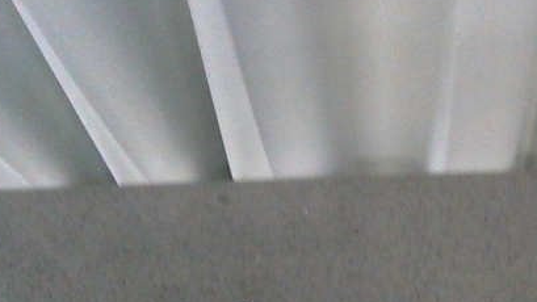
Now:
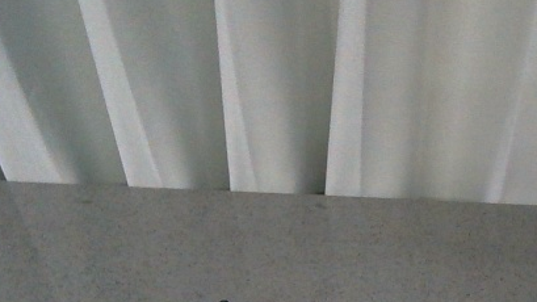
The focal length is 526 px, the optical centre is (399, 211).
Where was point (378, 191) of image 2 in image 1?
[295, 171]
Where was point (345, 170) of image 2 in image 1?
[247, 154]
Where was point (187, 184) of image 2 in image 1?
[62, 181]
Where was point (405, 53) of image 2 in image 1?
[287, 11]
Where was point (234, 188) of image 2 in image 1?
[120, 182]
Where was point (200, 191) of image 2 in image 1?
[80, 188]
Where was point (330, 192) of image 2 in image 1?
[237, 177]
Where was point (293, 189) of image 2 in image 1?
[194, 176]
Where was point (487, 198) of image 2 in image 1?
[430, 168]
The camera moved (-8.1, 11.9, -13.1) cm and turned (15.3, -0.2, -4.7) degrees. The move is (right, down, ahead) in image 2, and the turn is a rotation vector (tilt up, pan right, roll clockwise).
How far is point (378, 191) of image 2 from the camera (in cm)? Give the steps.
Same point in image 1: (295, 171)
Lens distortion: small
Corrected for the turn = (295, 171) rotated by (-15.3, 0.2, 4.7) degrees = (293, 304)
Parallax in y = 304 - 191 = 113 px
Pixels from centre = 304 - 211 = 93 px
Depth = (focal length * move down - pixels from centre * move ahead) / parallax = (526 * 11.9 - 93 * (-13.1)) / 113 = (6259.4 - (-1218.3)) / 113 = 7477.7 / 113 = 66.2 cm
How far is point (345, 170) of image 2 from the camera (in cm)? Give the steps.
Same point in image 1: (247, 154)
Lens distortion: small
Corrected for the turn = (247, 154) rotated by (-15.3, 0.2, 4.7) degrees = (248, 283)
Parallax in y = 283 - 170 = 113 px
Pixels from centre = 283 - 211 = 72 px
Depth = (focal length * move down - pixels from centre * move ahead) / parallax = (526 * 11.9 - 72 * (-13.1)) / 113 = (6259.4 - (-943.2)) / 113 = 7202.6 / 113 = 63.7 cm
